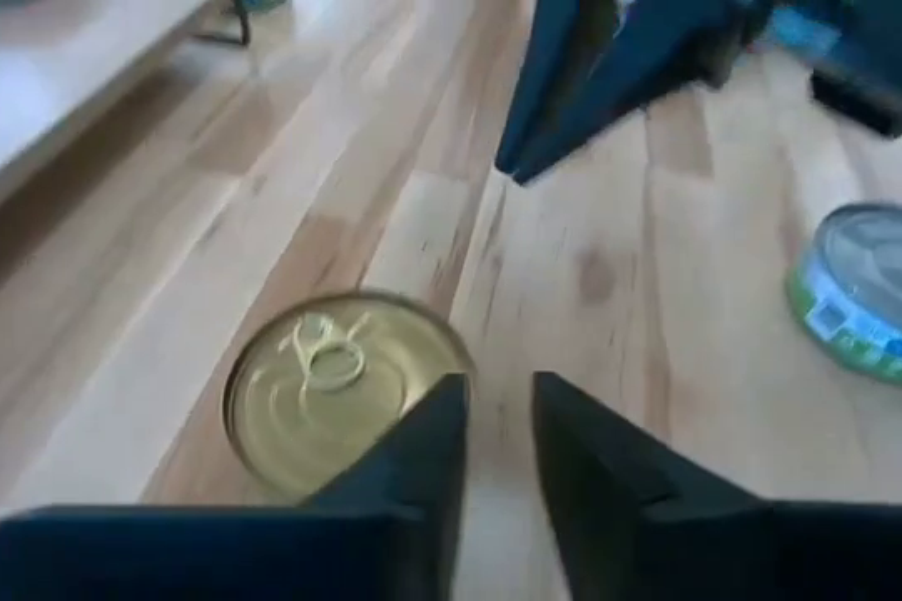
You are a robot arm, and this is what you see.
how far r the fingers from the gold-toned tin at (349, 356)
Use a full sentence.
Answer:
From the fingertips, the distance to the gold-toned tin at (349, 356) comes to 5.1 inches.
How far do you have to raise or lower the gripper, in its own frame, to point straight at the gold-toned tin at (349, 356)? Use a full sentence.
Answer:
The up/down move of the end effector in its own frame that lines it up with the gold-toned tin at (349, 356) is 1.7 inches down.
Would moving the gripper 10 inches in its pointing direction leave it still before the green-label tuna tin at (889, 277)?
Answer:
nope
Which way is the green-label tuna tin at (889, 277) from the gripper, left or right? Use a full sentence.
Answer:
For alignment with the green-label tuna tin at (889, 277), the direction of travel is right.
